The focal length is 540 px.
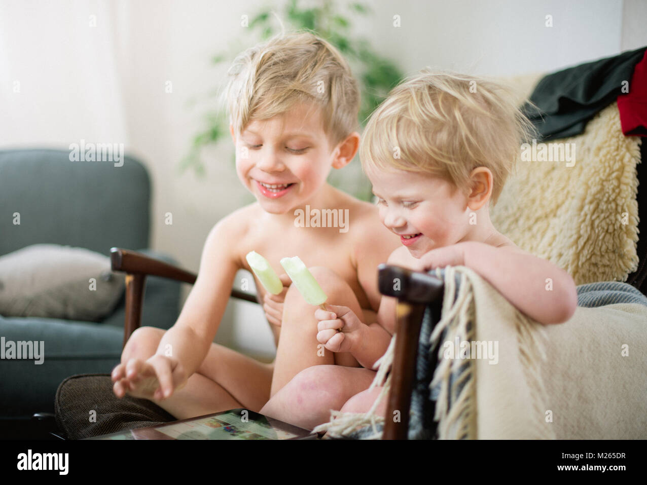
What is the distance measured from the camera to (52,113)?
2043 mm

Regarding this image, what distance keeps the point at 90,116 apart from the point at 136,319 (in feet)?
4.57

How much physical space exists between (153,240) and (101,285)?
925mm

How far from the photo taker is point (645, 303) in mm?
812

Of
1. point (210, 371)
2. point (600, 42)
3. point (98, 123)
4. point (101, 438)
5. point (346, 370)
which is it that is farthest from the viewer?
point (98, 123)

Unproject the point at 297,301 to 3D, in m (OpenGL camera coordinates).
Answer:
(-0.04, -0.09, -0.82)

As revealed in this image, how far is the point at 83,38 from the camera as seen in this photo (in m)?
2.04

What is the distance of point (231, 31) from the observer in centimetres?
216

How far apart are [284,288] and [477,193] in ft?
1.29

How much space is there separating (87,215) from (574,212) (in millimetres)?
1506

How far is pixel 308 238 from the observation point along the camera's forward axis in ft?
3.04

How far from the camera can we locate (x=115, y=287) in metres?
1.38

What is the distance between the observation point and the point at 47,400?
1148mm

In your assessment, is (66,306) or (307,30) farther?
(66,306)

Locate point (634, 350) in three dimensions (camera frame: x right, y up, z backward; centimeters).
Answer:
(41, -14, -71)

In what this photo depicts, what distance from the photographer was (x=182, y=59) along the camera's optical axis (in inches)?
86.1

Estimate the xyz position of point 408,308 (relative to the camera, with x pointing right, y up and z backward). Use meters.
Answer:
(0.09, -0.07, -0.55)

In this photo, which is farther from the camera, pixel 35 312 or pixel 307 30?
pixel 35 312

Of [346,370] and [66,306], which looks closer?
[346,370]

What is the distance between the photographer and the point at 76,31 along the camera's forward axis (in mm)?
2036

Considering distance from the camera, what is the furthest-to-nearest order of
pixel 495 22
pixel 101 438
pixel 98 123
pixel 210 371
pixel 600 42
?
pixel 98 123
pixel 495 22
pixel 600 42
pixel 210 371
pixel 101 438

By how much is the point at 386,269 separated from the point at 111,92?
6.17ft
